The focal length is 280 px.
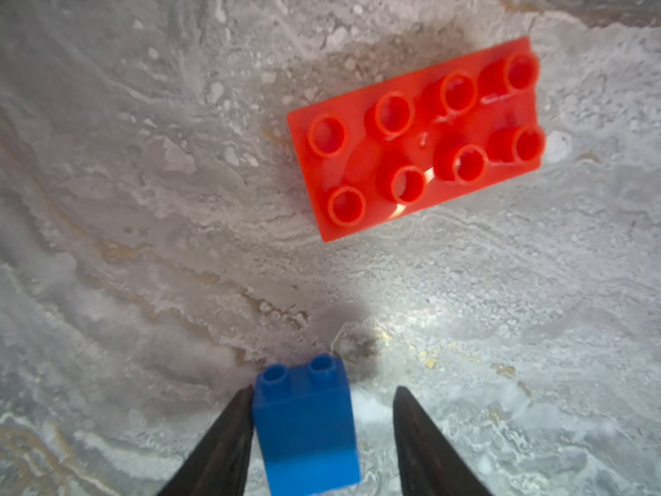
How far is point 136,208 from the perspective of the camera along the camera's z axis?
0.271ft

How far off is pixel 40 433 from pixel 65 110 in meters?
0.101

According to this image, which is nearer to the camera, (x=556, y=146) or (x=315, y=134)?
(x=315, y=134)

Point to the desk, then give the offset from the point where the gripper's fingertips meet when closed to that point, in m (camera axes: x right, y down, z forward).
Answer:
[103,215], offset (-0.065, -0.058, -0.013)

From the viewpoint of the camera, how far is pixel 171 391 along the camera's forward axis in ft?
0.321

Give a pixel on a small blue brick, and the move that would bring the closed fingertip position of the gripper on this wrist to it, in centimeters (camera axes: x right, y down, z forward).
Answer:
[303, 428], offset (-0.6, 0.5, -0.5)

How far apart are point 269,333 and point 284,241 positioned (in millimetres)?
31

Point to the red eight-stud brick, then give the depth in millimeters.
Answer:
(414, 137), 71 millimeters

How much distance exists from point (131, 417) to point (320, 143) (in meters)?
0.110

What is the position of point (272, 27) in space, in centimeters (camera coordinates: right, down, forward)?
(-1.7, -5.8, 7.7)

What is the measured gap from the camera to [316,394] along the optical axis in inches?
3.47

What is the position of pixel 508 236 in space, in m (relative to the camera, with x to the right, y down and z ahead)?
(0.065, -0.004, 0.103)

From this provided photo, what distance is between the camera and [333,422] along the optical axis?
3.58 inches

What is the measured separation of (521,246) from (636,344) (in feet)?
0.248

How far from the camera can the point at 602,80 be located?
0.094 metres

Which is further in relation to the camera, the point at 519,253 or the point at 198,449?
the point at 519,253

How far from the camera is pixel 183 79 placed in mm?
77

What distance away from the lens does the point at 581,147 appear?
0.324ft

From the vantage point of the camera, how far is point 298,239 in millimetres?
92
